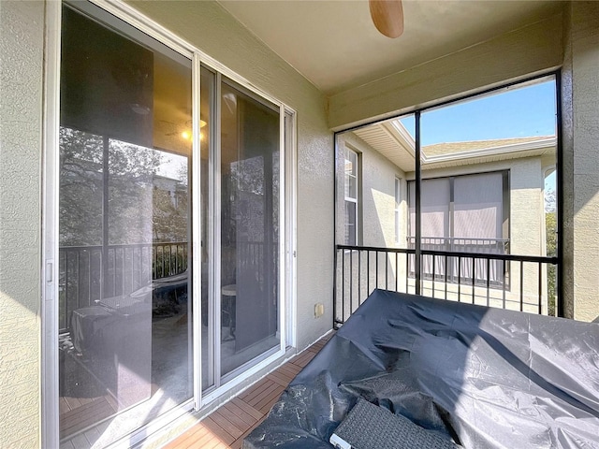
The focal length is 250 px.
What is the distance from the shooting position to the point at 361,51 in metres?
2.39

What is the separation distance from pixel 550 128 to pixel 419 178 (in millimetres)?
1125

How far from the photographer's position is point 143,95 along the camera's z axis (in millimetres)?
1529

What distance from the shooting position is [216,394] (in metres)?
1.88

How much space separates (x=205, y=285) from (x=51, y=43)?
4.96 feet

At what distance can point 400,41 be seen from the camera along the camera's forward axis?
7.41 feet

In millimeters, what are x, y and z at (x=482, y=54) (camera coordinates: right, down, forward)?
(1634, -1517, 2252)

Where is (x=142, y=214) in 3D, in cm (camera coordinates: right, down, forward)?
(-94, -6, 151)

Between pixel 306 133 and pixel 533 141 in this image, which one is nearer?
pixel 306 133

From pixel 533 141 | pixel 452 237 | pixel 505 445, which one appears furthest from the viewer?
pixel 452 237

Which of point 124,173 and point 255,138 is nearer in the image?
point 124,173

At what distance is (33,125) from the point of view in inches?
43.3

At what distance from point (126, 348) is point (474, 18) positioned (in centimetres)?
340

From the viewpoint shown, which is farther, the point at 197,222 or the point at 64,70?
the point at 197,222

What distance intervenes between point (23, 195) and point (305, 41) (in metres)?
2.30

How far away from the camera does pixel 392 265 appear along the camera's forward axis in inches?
232

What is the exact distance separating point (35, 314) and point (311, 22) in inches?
102

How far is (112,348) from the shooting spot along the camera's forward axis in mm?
1400

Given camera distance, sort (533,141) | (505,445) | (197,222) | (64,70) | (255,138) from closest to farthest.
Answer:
(505,445) < (64,70) < (197,222) < (255,138) < (533,141)

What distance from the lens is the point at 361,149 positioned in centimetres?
443

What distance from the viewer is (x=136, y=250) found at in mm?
1478

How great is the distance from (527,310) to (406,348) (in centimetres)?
467

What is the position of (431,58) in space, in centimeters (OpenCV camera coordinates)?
(130, -163, 247)
